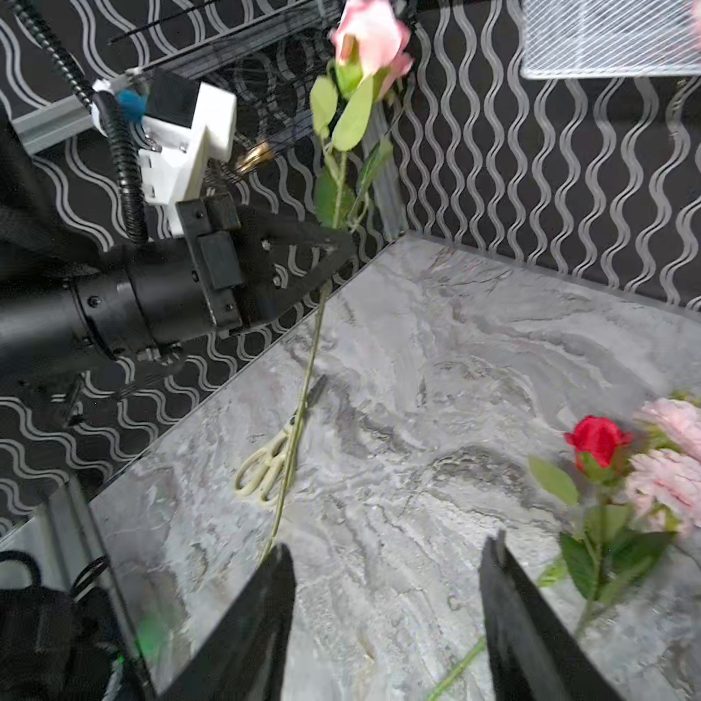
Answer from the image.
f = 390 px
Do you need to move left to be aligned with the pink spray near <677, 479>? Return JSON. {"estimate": false}
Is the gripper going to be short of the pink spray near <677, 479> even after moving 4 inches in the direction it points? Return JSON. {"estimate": true}
